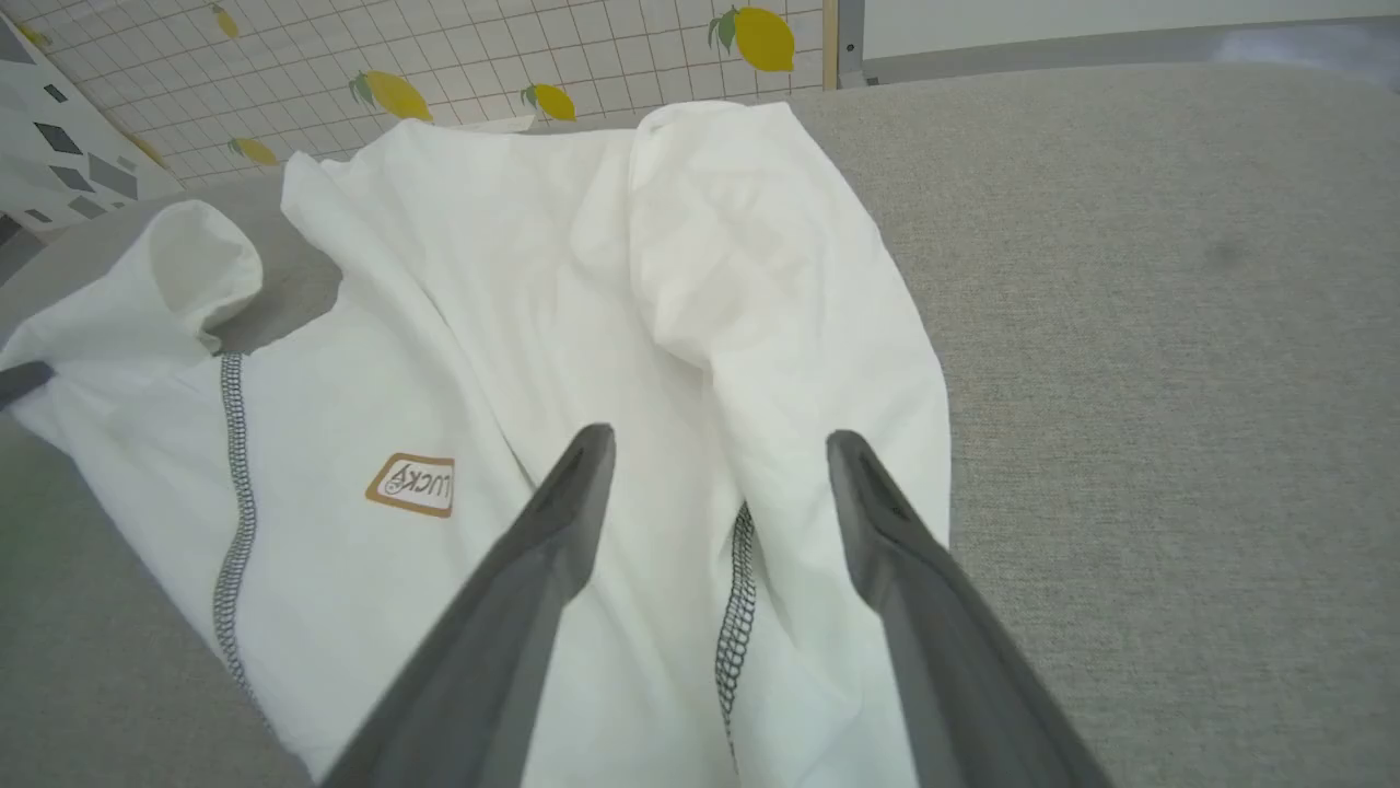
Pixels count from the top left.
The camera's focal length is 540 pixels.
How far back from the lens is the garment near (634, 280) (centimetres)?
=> About 21.7 centimetres
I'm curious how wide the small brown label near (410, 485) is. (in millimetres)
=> About 21 millimetres
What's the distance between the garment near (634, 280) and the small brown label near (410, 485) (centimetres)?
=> About 11.8 centimetres
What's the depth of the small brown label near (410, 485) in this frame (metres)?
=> About 0.207 metres
